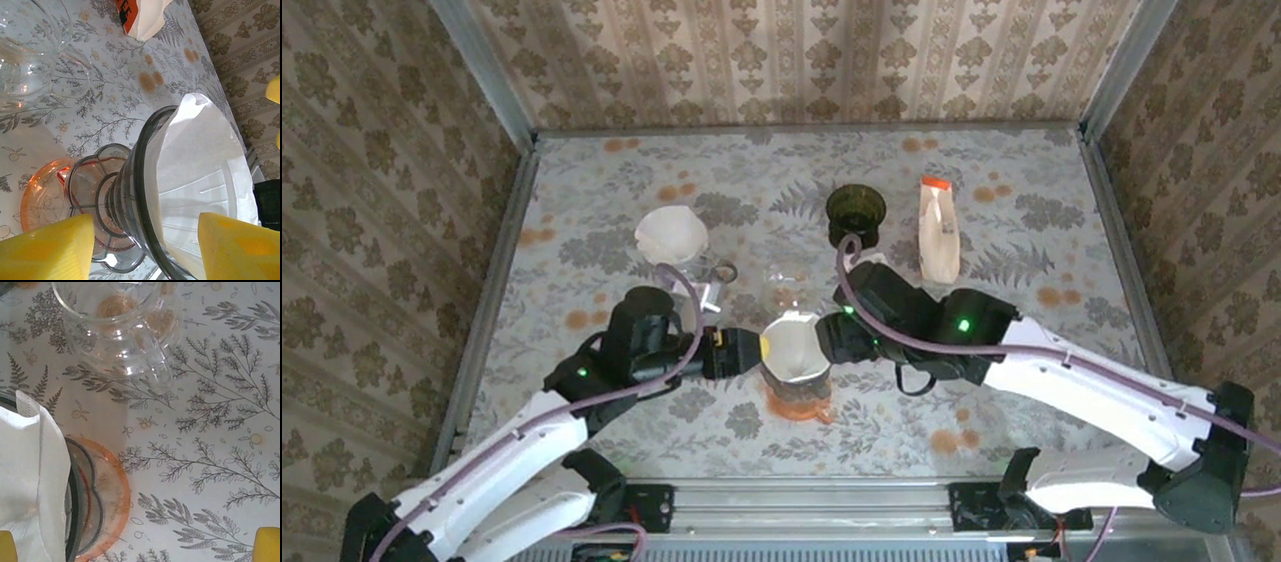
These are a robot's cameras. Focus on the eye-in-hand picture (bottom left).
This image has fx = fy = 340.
From the camera, how far is the orange saucer at pixel column 115, row 495 (millimetres)? Number only. 292
Roughly how far is the dripper at pixel column 73, row 508 from the orange saucer at pixel column 115, row 495 in the actual scene (millimetres)? Number only. 158
Which is closer to the camera if you compare the dripper at pixel column 73, row 508 and the spot at column 211, row 347? dripper at pixel column 73, row 508
How far into the scene is the spot at column 103, row 358, counting from the camera (millimetres)? Number only. 316
Find which of the spot at column 133, row 298 and the spot at column 36, row 432 lies farther from the camera. spot at column 133, row 298
I need the actual distance from the spot at column 19, row 345 to the spot at column 36, row 432, not the on-screen one. In millimetres, please. Number only. 221
Estimate how far from the lens the spot at column 19, row 345 is. In millimetres, please. Number only. 328
